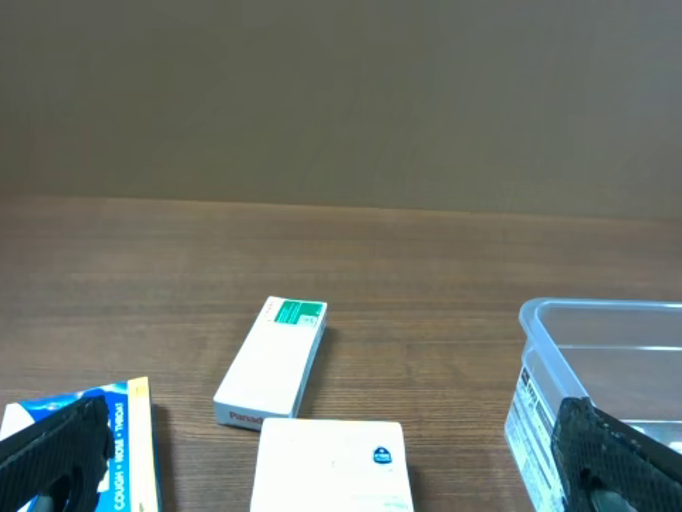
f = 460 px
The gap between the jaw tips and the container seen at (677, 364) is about 0.304 m.
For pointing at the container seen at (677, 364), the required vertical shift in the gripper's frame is down.
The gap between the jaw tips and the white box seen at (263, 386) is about 0.216 m.
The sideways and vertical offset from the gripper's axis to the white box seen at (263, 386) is 0.046 m left and 0.135 m down.
